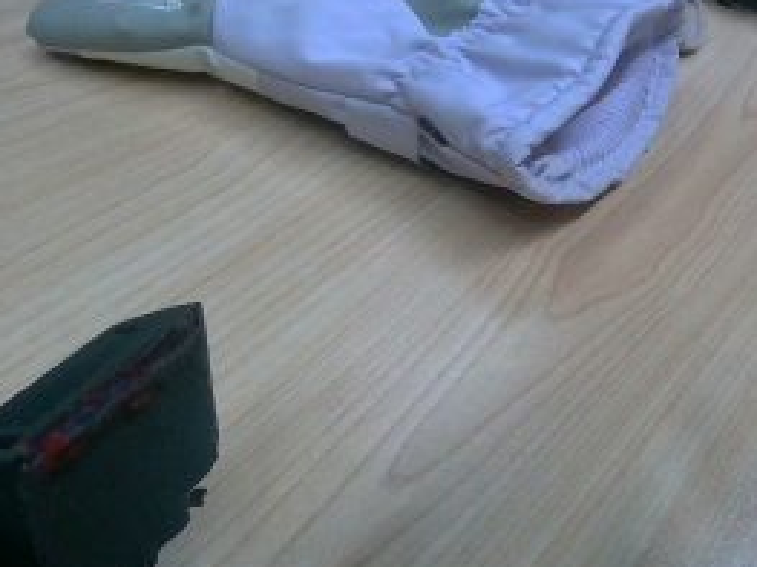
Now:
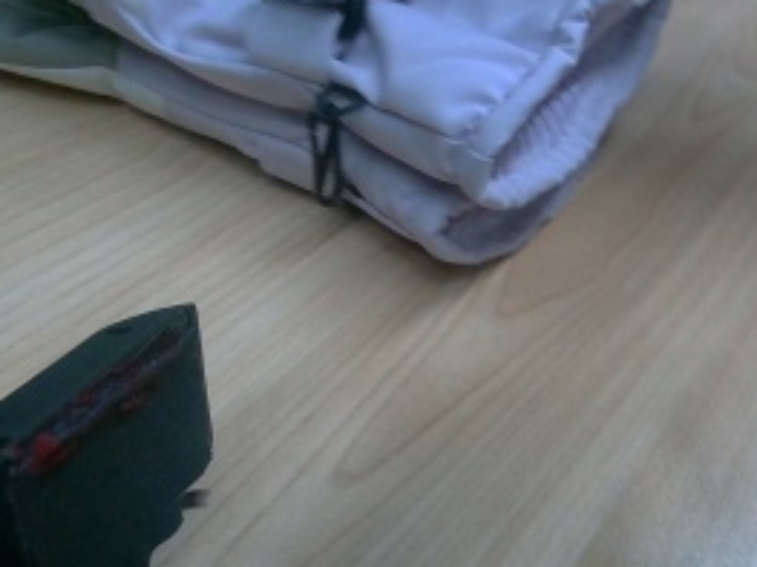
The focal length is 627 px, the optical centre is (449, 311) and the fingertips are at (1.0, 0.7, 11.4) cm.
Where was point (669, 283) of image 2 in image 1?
[722, 285]
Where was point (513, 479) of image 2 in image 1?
[565, 482]
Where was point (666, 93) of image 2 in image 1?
[714, 91]
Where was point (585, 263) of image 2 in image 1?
[636, 264]
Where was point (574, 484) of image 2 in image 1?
[627, 489]
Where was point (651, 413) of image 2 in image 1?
[706, 417]
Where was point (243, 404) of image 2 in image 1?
[299, 404]
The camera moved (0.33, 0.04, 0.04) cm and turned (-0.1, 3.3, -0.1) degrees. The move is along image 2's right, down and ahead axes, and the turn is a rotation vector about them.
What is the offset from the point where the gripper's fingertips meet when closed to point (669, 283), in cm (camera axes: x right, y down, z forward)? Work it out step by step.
Same point in image 1: (722, 285)
Lens distortion: small, but the parallax is too slight for a reliable depth
Depth by eye: about 17.2 cm
Right of the camera = (x - centre x) * depth / focal length = (669 - 449) * 17.2 / 627 = 6.0 cm
Down from the camera = (y - centre y) * depth / focal length = (283 - 311) * 17.2 / 627 = -0.8 cm
From the fingertips = (right, down, depth) - fingertips = (6.0, -0.8, 17.2) - (1.0, 0.7, 11.4) = (5.0, -1.5, 5.8) cm
If I closed now, would that point be between the fingertips? no
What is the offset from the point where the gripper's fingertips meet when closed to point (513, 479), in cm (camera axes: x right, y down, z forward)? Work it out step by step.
Same point in image 1: (565, 482)
Lens distortion: small
With the camera's turn undone = (565, 482) rotated by (0.1, -3.3, 0.1) degrees = (528, 479)
Shift in x = 528 - 513 = 15 px
Pixels from centre = 528 - 449 = 79 px
Depth = (focal length * move right - pixels from centre * move ahead) / shift = (627 * 0.33 - 79 * 0.04) / 15 = (206.91 - 3.16) / 15 = 203.75 / 15 = 13.6 cm
Right of the camera = (x - centre x) * depth / focal length = (513 - 449) * 13.6 / 627 = 1.4 cm
Down from the camera = (y - centre y) * depth / focal length = (479 - 311) * 13.6 / 627 = 3.6 cm
From the fingertips = (right, down, depth) - fingertips = (1.4, 3.6, 13.6) - (1.0, 0.7, 11.4) = (0.4, 2.9, 2.2) cm
If I closed now, would that point be between the fingertips? no
